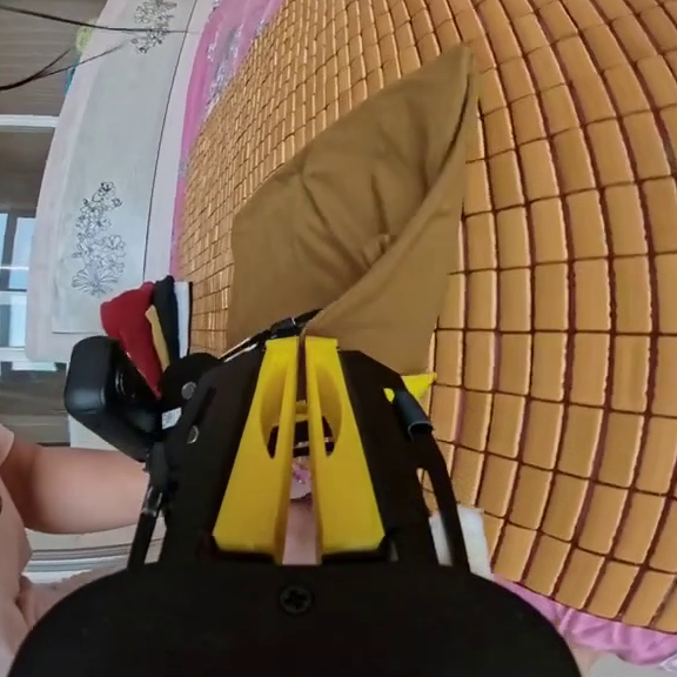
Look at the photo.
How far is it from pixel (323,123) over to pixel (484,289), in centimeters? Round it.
26 centimeters

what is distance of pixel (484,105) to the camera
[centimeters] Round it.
18 centimeters

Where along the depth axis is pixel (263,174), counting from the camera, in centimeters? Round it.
43 centimeters

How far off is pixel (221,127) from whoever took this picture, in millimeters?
650 millimeters

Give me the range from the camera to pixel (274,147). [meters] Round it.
0.40 meters

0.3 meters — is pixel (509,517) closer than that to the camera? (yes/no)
yes

